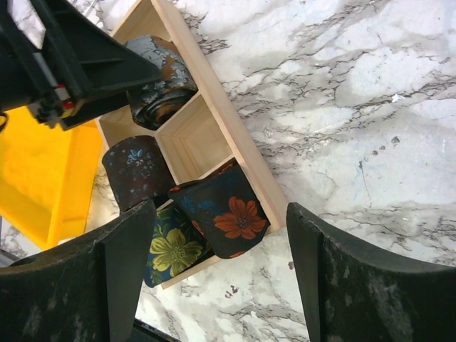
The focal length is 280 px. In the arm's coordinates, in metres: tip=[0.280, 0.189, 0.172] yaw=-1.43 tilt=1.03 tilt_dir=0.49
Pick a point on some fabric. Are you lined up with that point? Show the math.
Fabric: pixel (221, 203)
Where the gripper would land if it went straight down: (302, 199)
Offset right in the image ~ -0.041 m
Offset up in the image ~ 0.000 m
Image right, in the arm's axes = (cos(yaw), sin(yaw)) = (cos(-1.43), sin(-1.43)) = (0.140, -0.990)
Image up, in the arm's axes = (-sin(yaw), cos(yaw)) = (0.990, 0.140)
Move = offset right * image right + offset up * image up = -0.041 * (0.140, -0.990) + 0.000 * (0.990, 0.140) = (-0.006, 0.041) m
Goal = tip + move = (0.280, 0.189) + (-0.006, 0.041) = (0.274, 0.230) m
Length of the move = sqrt((-0.006)**2 + 0.041**2) = 0.041 m
Lined up (within 0.02 m)? 0.041 >= 0.02, so no
